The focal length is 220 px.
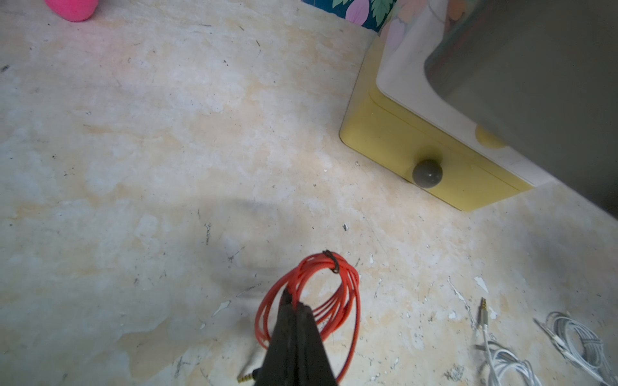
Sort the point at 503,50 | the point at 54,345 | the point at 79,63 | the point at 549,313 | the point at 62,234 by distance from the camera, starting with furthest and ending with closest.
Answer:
1. the point at 549,313
2. the point at 79,63
3. the point at 62,234
4. the point at 54,345
5. the point at 503,50

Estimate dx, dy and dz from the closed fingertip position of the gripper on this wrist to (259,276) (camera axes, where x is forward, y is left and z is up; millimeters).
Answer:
(82, 33, -13)

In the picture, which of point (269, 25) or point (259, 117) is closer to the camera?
point (259, 117)

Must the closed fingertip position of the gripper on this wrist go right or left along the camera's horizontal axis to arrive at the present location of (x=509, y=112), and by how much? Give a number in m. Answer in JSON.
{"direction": "right", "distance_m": 0.079}

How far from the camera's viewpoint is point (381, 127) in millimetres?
226

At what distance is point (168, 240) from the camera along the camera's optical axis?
0.550 feet

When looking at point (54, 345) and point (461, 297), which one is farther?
point (461, 297)

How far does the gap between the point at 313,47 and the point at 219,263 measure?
315 mm

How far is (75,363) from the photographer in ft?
0.418

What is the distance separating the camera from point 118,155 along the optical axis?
0.181 m

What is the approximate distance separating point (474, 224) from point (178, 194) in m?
0.352

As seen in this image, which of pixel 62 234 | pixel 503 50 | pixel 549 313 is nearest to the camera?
pixel 503 50

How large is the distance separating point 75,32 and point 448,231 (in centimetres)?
45.3

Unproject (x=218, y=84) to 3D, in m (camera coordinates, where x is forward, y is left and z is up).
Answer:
(0.243, 0.090, 0.116)

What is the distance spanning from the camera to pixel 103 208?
0.534ft

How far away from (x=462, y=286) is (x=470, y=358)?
63 millimetres

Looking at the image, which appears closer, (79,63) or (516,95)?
(516,95)

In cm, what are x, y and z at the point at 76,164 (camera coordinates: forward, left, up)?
(16.9, 17.4, 2.2)

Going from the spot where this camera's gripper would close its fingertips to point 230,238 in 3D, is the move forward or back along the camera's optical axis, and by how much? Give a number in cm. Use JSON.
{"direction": "forward", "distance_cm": 8.7}

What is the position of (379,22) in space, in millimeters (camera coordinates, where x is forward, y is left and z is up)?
(420, -158, 316)

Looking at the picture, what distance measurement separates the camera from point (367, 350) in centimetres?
18.1

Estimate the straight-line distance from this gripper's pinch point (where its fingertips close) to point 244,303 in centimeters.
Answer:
8.8

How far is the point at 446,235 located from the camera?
0.260 metres

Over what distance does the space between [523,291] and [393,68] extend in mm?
300

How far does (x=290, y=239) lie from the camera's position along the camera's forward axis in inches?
7.82

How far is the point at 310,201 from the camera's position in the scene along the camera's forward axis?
220mm
